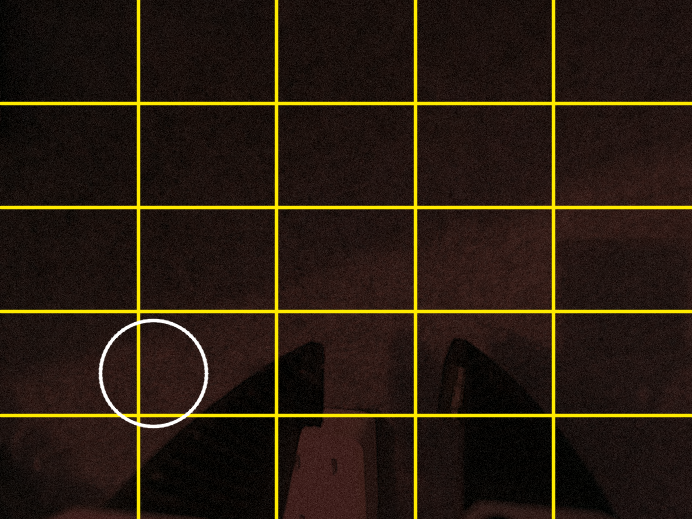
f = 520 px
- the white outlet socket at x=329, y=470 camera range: 6.4 inches.
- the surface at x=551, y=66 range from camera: 5.8 inches.
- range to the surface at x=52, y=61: 6.1 inches.
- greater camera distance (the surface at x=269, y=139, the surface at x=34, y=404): The surface at x=34, y=404.
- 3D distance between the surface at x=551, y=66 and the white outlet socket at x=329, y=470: 5.4 inches.
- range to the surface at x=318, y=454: 6.3 inches.
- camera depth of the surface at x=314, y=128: 6.1 inches.
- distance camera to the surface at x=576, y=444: 6.9 inches.
